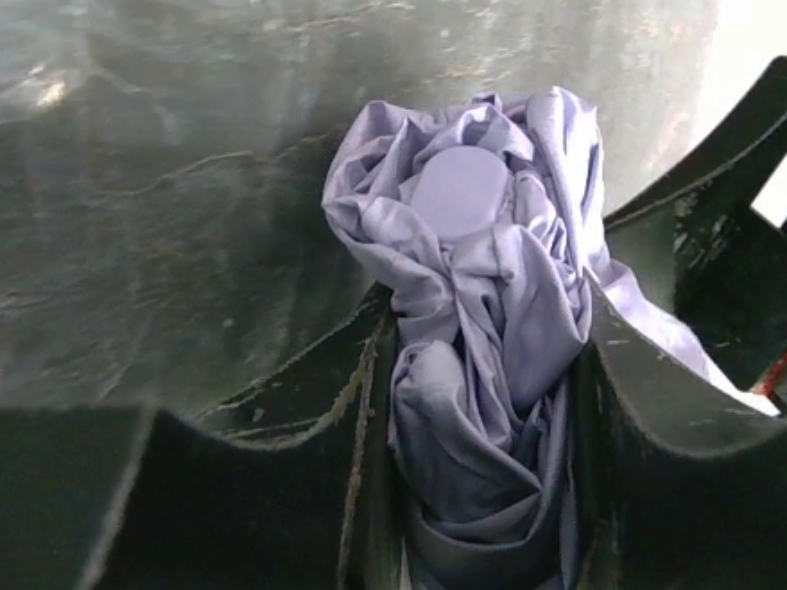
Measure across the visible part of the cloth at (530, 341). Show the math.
True size ≈ 7.3 cm
Edges: (472, 100), (578, 538)
Size in pixels = √((578 - 472)² + (538 - 100)²) = 451 px
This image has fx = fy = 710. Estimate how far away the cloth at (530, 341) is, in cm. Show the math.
Distance from the camera = focal length × true size / size in pixels = 710 × 7.3 / 451 = 11.5 cm
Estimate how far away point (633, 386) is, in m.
0.085
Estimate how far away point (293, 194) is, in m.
0.139
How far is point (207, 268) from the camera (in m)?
0.121
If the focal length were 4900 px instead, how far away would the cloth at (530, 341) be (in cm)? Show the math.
Distance from the camera = focal length × true size / size in pixels = 4900 × 7.3 / 451 = 79.3 cm
